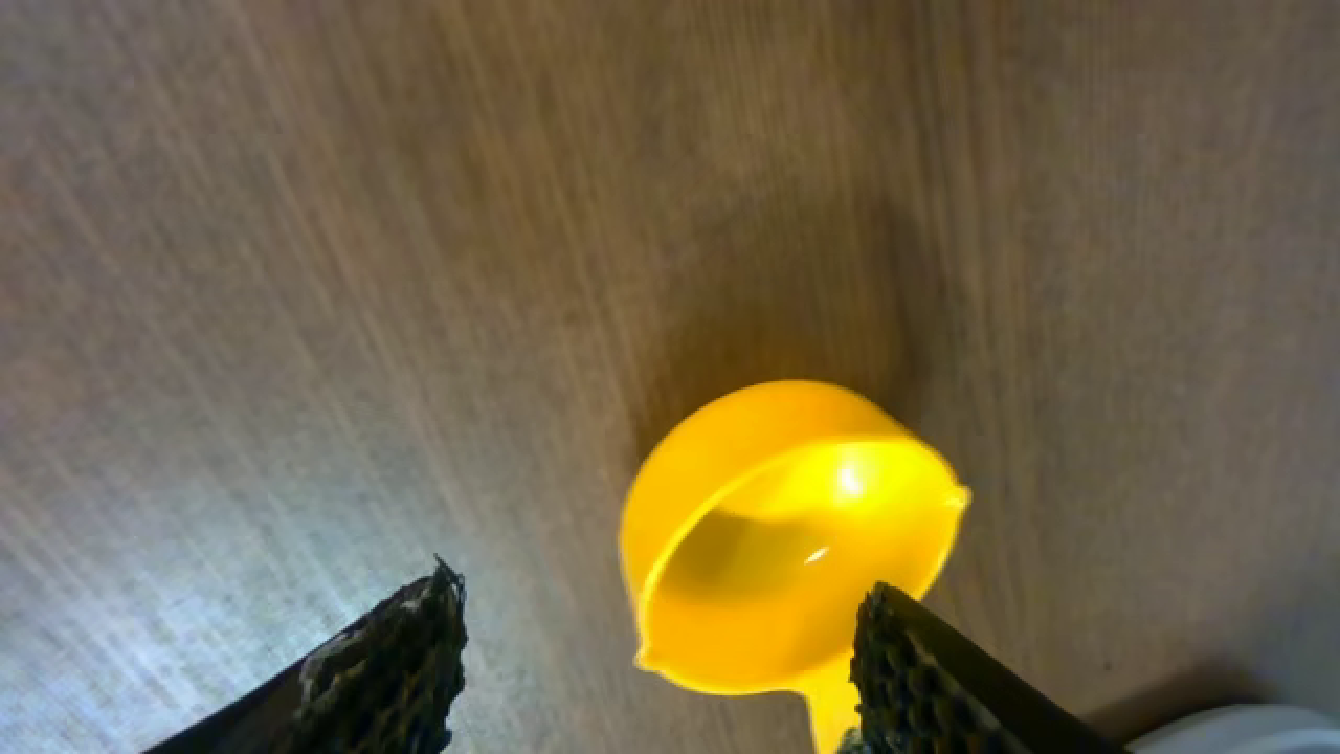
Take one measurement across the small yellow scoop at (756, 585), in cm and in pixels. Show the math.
Actual size ≈ 6.7 cm
Edges: (704, 691), (853, 393)
Size in pixels = √((853 - 704)² + (691 - 393)²) = 333 px
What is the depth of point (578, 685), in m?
0.163
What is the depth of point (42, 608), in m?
0.123
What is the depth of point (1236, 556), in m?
0.216
